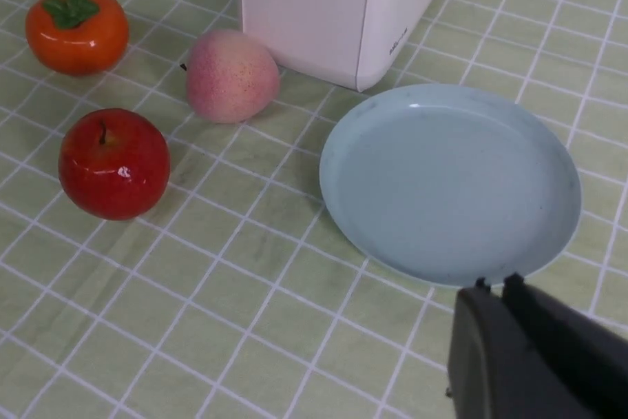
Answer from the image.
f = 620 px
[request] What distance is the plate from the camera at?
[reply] 48.1 centimetres
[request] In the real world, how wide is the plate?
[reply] 18.7 centimetres
